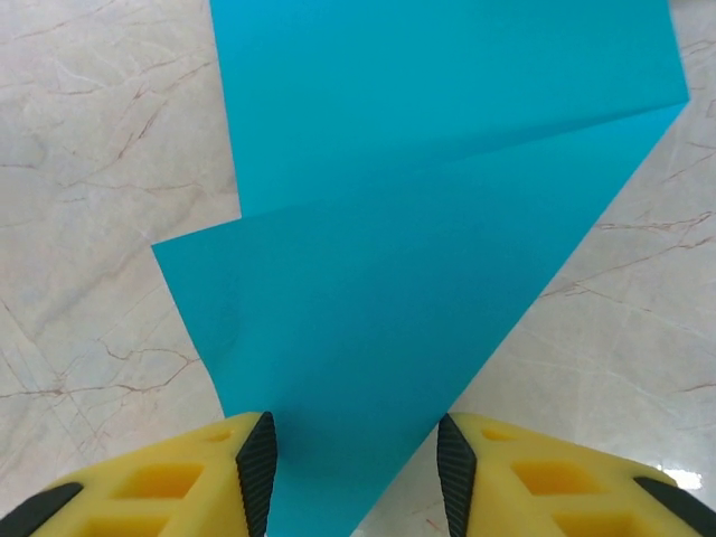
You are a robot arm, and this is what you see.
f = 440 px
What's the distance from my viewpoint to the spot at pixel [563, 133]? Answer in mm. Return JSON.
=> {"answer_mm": 113}
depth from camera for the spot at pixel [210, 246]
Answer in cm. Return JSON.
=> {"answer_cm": 12.2}
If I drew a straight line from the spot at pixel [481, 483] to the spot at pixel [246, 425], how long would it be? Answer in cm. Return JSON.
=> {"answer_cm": 4.3}
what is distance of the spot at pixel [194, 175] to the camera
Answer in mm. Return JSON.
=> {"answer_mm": 125}
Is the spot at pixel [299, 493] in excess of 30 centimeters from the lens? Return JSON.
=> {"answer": false}
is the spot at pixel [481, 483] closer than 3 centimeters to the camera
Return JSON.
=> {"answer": false}
